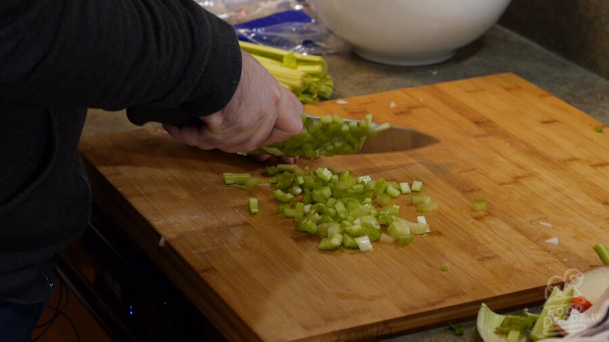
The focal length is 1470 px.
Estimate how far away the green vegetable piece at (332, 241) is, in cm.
162.4
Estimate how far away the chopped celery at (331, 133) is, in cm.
177.9
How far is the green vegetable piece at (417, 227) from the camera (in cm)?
165.8
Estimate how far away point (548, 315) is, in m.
1.502
